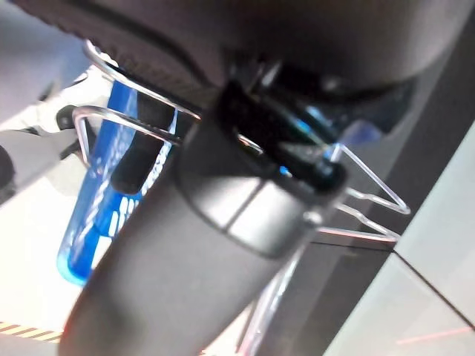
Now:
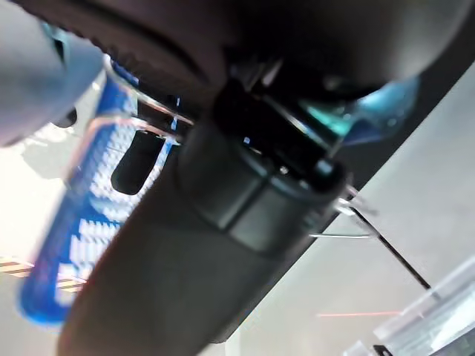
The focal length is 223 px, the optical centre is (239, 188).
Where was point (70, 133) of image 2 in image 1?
hidden
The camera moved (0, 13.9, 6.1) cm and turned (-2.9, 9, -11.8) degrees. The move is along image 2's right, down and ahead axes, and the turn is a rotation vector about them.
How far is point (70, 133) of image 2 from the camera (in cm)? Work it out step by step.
Same point in image 1: hidden, so can't triangulate
Depth ≈ 52.5 cm
